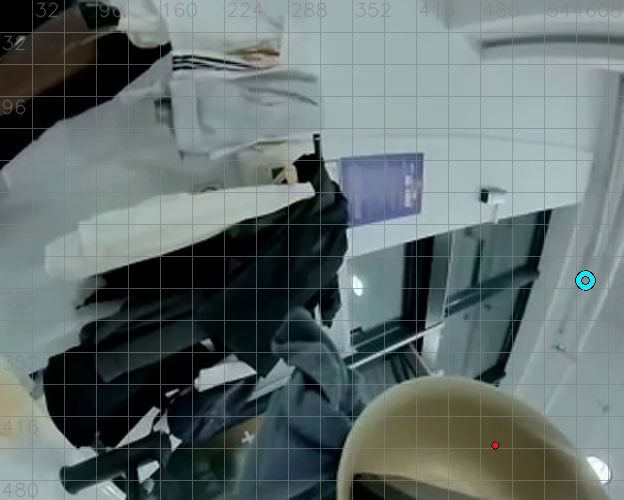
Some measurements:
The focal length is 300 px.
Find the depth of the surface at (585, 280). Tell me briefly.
Around 2.67 m.
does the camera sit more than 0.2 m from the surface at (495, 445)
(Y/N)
N
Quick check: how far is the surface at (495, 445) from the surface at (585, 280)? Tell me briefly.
Looks like 4.01 m.
